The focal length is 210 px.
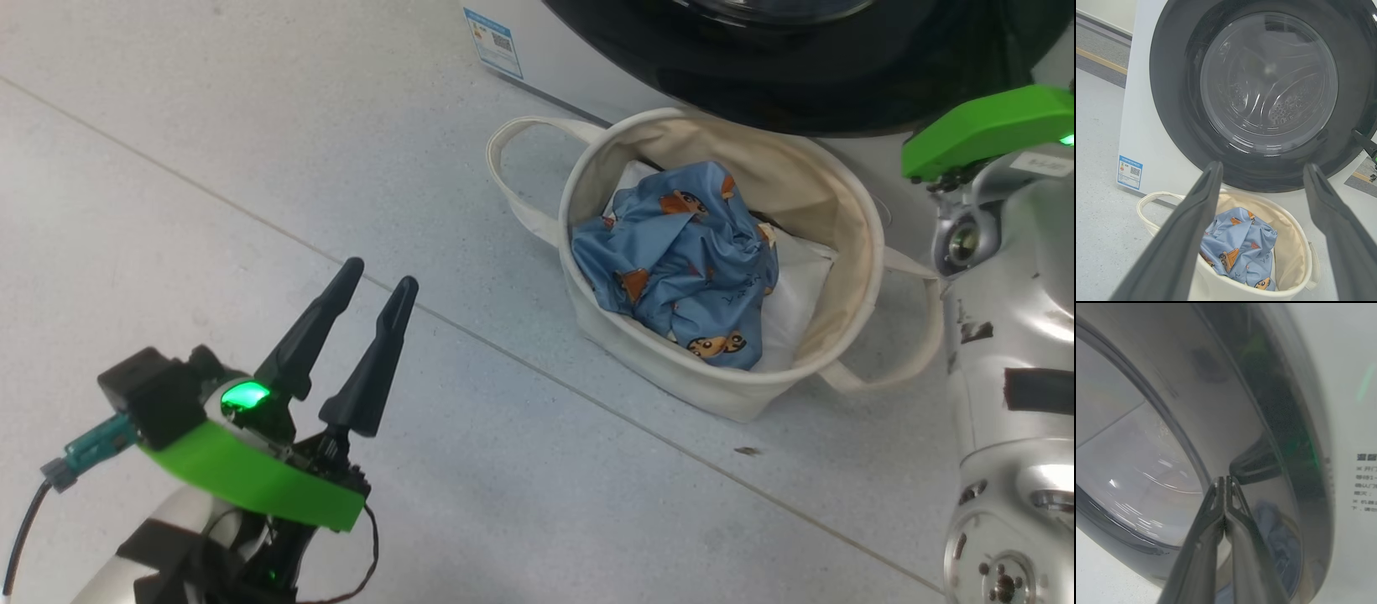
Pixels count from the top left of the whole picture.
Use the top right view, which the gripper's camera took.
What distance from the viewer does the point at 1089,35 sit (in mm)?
1236

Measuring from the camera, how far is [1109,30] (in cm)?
121.6

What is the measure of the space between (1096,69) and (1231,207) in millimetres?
1198

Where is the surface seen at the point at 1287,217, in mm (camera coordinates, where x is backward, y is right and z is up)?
(-563, 171, -190)

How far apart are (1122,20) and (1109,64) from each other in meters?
0.25

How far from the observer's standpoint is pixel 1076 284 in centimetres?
50.8

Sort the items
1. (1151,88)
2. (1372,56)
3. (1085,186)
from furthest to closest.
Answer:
(1085,186)
(1151,88)
(1372,56)

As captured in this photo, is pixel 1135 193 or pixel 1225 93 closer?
pixel 1225 93

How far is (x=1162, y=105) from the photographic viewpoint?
1.549ft

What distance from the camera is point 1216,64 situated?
448mm

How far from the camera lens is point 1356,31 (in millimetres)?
303

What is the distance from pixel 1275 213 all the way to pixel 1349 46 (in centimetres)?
46.3

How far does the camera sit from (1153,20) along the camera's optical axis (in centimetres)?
41.2

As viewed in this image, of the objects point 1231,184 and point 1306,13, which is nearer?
point 1306,13

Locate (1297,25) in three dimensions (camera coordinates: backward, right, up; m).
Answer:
(-0.363, 0.131, 0.239)

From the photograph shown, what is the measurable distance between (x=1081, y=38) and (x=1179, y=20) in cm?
118.2

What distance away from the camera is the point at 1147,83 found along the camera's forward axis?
0.49m

